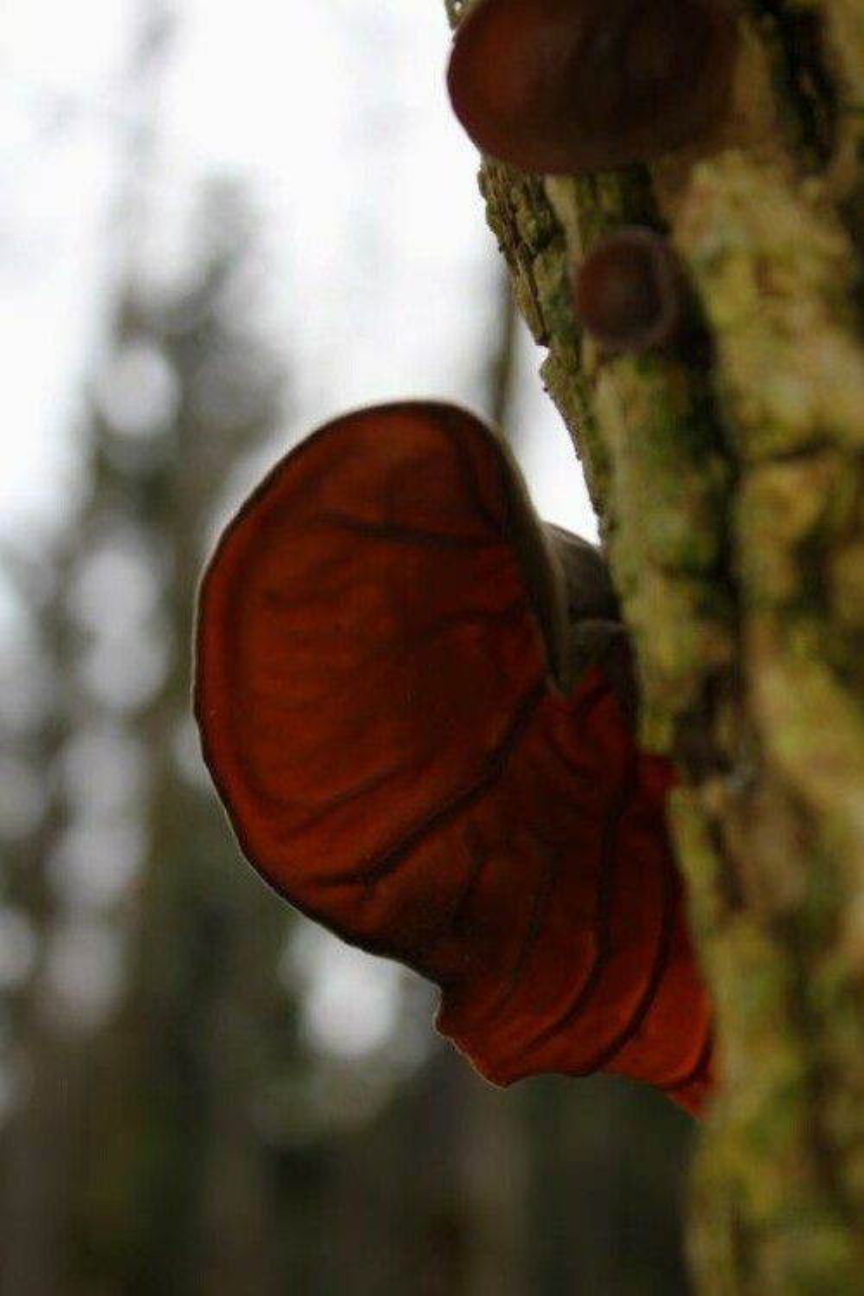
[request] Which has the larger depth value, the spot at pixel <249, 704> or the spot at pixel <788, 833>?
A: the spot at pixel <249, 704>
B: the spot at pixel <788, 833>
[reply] A
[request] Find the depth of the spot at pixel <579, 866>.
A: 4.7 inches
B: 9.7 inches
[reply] B
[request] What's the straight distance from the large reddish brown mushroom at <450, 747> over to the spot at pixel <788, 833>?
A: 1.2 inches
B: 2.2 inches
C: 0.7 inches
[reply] B
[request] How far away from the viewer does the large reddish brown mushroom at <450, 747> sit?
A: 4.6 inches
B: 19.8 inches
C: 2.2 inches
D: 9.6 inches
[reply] D
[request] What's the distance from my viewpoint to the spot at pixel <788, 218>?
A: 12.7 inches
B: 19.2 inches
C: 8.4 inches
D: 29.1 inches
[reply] C
